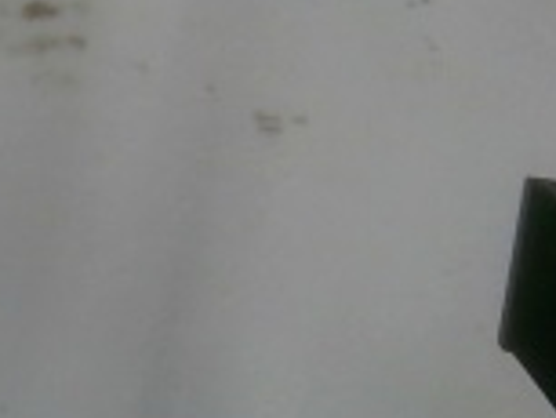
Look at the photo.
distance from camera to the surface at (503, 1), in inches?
Close to 9.9 inches.
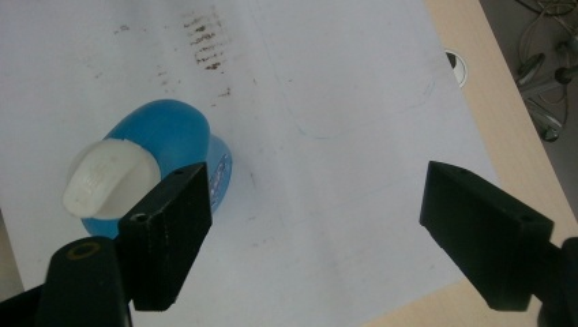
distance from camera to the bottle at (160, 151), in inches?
Close to 5.6 inches.
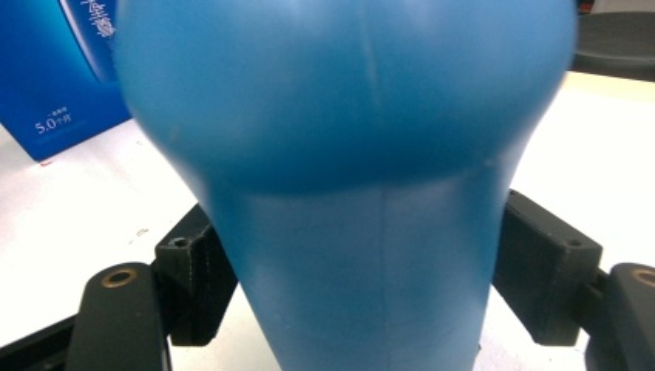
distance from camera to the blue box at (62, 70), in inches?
Close to 12.9 inches.
